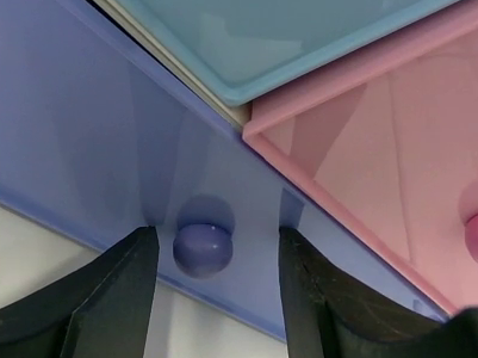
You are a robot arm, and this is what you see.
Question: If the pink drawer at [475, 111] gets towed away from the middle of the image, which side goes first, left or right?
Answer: right

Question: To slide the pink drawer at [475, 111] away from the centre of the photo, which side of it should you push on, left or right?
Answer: left

